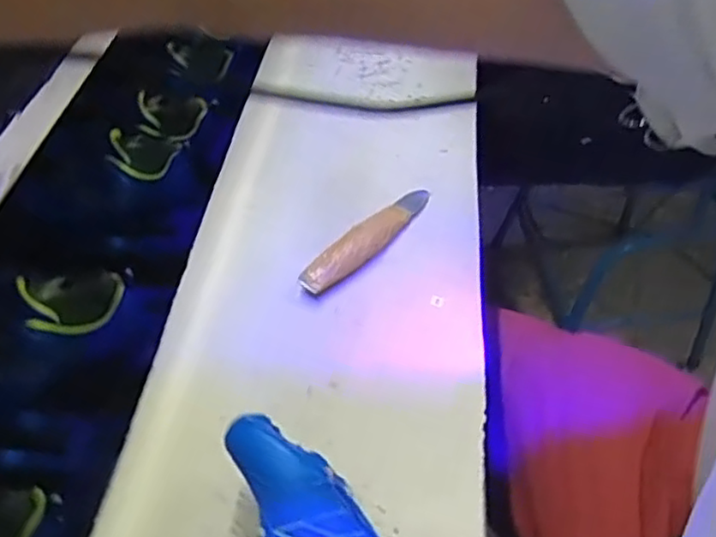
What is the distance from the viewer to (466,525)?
1.507 feet

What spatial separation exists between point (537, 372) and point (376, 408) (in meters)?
0.260

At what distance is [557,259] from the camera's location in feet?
5.267

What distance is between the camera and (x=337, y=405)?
0.511 m

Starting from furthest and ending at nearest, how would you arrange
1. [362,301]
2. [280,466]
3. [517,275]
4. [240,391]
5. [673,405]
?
1. [517,275]
2. [673,405]
3. [362,301]
4. [240,391]
5. [280,466]

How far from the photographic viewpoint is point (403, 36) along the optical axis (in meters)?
0.216

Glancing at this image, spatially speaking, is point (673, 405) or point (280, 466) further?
point (673, 405)

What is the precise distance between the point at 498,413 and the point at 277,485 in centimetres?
36.1

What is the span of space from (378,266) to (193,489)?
0.240 m

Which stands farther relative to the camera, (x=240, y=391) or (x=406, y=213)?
(x=406, y=213)

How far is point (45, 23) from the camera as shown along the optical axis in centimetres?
22.8

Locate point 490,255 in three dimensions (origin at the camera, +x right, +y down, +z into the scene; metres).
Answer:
(0.315, -0.031, 1.583)

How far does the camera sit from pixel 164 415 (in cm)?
50.0

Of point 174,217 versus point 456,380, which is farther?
point 174,217

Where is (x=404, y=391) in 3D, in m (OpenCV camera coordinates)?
(0.036, 0.096, 0.523)

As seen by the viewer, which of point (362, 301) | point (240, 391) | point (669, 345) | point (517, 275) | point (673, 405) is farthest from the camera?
point (517, 275)

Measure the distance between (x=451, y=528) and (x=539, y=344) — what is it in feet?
1.029

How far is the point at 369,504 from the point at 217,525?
0.332ft

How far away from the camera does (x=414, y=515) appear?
1.517ft

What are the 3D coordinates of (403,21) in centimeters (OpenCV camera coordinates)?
(1.5, -7.8, 20.9)

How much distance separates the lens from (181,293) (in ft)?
1.861

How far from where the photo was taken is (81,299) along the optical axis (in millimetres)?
569

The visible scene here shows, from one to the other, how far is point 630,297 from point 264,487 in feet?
4.352
